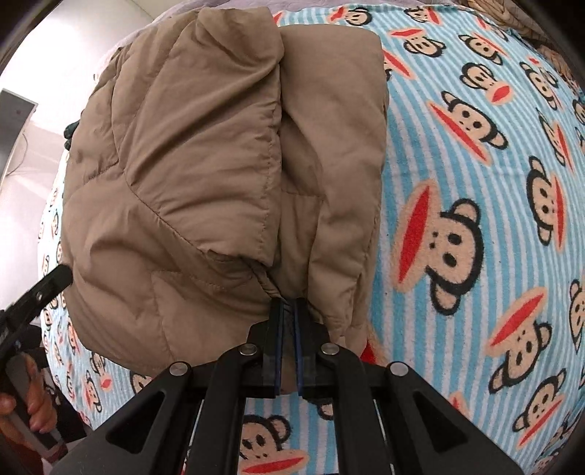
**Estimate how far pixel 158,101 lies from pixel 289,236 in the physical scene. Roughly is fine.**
4 inches.

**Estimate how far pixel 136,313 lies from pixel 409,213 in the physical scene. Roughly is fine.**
7 inches.

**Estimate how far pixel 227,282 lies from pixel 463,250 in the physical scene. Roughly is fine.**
6 inches.

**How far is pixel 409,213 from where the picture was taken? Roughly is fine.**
5 inches.

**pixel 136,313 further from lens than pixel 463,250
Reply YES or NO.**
NO.

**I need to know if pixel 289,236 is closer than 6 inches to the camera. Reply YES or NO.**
YES.

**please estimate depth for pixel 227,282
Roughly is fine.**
4 inches.

